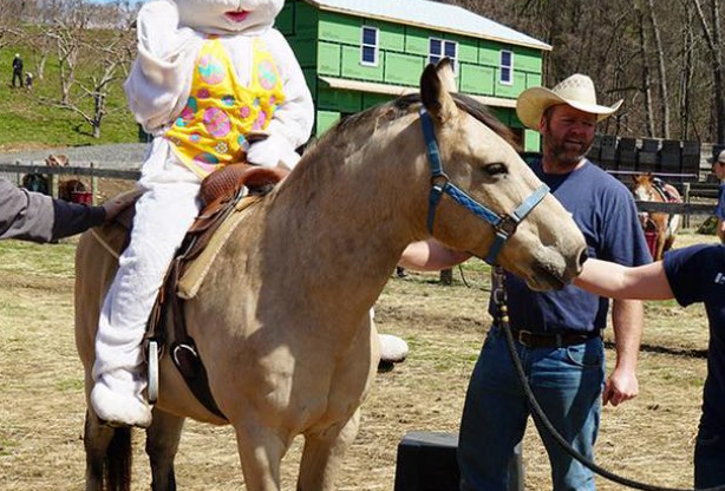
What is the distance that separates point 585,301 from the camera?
3.66 m

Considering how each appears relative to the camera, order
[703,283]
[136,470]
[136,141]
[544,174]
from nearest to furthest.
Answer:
1. [703,283]
2. [544,174]
3. [136,470]
4. [136,141]

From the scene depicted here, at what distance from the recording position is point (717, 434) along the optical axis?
2.93m

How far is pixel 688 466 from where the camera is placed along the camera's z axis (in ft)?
18.8

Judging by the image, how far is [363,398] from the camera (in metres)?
3.75

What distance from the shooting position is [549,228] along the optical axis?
9.66 feet

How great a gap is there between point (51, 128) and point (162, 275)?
33648 mm

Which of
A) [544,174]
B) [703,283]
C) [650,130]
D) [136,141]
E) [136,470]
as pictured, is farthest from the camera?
[650,130]

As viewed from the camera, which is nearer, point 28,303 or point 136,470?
point 136,470

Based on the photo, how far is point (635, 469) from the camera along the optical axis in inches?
225

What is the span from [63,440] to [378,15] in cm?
2319

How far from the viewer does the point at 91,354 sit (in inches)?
180

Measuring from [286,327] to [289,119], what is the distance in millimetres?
1323

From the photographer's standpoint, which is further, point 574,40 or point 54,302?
point 574,40

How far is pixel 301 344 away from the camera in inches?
134

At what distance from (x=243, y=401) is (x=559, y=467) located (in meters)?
1.18

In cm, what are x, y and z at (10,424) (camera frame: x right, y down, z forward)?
(-228, 116, 645)

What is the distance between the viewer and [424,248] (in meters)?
3.80

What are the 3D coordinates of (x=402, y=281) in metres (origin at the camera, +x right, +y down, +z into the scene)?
(0.53, 0.48, 13.37)

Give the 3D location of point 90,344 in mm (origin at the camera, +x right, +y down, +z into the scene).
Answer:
(-1257, 455, 4584)

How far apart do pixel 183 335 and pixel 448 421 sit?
322cm

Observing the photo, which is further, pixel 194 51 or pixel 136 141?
pixel 136 141

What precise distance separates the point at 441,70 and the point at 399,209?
1.58ft
